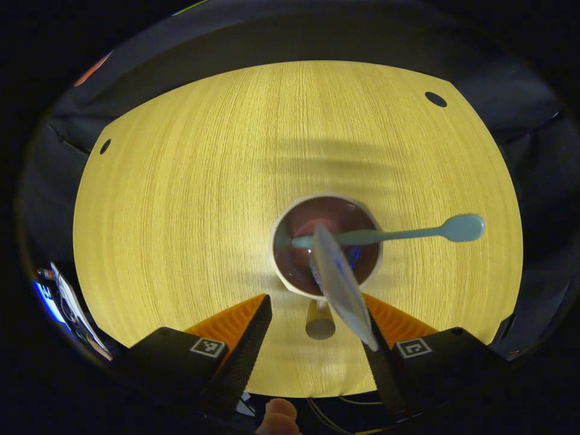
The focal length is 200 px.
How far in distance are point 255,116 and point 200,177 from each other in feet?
0.491

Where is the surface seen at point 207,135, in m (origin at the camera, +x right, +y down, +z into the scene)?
(-0.151, -0.163, 0.292)

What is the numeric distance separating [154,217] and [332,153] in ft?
1.031

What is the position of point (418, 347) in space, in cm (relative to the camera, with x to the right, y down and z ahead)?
(5.3, 6.5, 5.1)

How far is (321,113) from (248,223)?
23.5 centimetres

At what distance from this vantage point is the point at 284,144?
0.276m

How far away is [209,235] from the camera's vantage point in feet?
0.844

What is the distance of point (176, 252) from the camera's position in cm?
25.6

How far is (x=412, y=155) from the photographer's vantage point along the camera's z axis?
0.256 meters

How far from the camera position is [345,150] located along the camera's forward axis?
0.874ft

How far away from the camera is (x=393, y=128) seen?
269mm

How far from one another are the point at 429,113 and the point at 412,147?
0.145 m

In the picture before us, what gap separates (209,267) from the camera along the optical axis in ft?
0.808

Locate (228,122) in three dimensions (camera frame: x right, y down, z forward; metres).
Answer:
(-0.115, -0.190, 0.294)

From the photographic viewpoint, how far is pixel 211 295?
9.48 inches

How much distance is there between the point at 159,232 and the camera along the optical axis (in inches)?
10.47

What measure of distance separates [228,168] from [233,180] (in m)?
0.027

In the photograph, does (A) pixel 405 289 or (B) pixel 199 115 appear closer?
(A) pixel 405 289

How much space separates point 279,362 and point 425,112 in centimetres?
58.9

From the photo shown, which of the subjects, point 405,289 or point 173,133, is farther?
point 173,133
